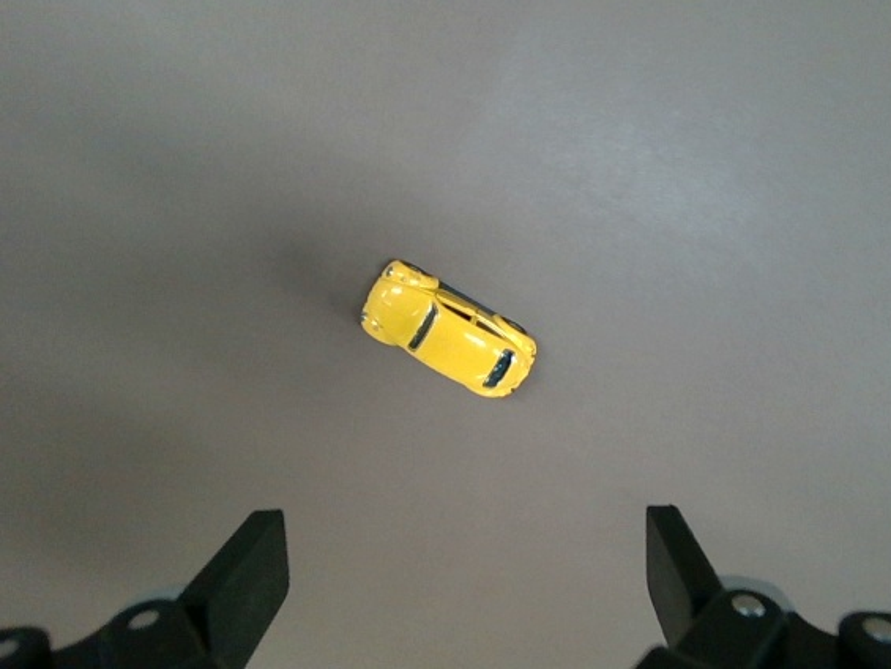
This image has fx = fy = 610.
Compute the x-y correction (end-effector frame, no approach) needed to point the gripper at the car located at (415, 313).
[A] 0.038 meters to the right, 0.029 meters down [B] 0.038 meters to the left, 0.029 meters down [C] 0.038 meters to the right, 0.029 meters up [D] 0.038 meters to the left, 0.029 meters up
D

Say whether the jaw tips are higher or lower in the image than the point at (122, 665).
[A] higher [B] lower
A

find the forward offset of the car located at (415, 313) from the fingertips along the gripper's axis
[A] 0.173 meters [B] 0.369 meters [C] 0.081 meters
A

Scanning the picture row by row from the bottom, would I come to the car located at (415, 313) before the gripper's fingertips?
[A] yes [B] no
B

